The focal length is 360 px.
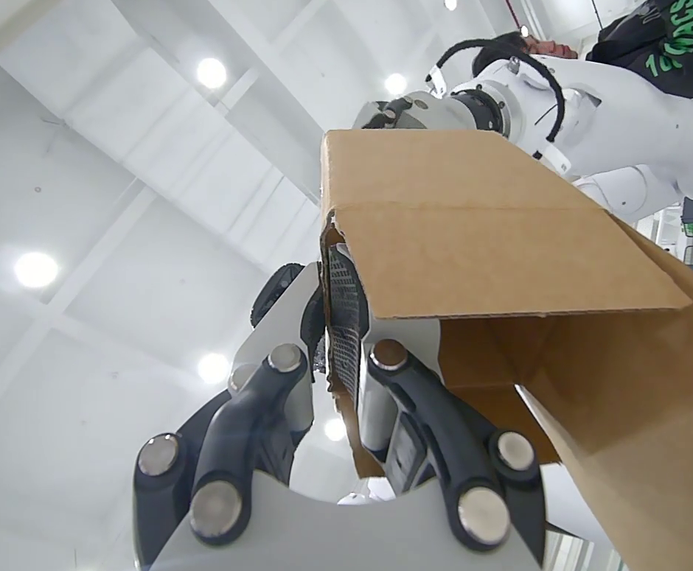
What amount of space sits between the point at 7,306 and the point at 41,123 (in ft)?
4.328

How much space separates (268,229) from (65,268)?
155.2 cm

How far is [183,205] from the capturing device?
9.126 feet

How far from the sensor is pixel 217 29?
3.006m

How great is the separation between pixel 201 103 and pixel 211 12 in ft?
2.978

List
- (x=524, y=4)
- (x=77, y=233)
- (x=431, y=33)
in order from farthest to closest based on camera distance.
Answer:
(x=524, y=4)
(x=431, y=33)
(x=77, y=233)

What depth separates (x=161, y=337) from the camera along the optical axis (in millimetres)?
3067

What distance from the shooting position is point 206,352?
330.1 centimetres

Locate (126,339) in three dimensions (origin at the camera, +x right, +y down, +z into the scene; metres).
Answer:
(-1.824, 0.450, 2.910)

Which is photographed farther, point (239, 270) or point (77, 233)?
point (239, 270)

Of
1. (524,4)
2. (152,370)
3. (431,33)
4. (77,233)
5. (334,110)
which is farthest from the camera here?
(524,4)

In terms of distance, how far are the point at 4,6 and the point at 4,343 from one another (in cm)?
216.8

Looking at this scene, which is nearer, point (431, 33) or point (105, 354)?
point (105, 354)

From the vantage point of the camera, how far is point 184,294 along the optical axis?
313.1 cm

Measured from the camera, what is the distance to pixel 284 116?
11.846ft

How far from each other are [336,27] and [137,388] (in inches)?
164.95

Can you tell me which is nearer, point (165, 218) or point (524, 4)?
point (165, 218)

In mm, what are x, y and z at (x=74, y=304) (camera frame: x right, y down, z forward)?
(-2074, 152, 2667)

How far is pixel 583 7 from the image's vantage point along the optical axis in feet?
17.445

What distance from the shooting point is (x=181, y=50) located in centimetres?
300.9

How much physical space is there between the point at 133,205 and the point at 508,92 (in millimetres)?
3151

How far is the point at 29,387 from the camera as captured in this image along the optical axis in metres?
2.558

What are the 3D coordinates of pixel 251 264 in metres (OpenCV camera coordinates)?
(-0.954, -0.182, 3.426)
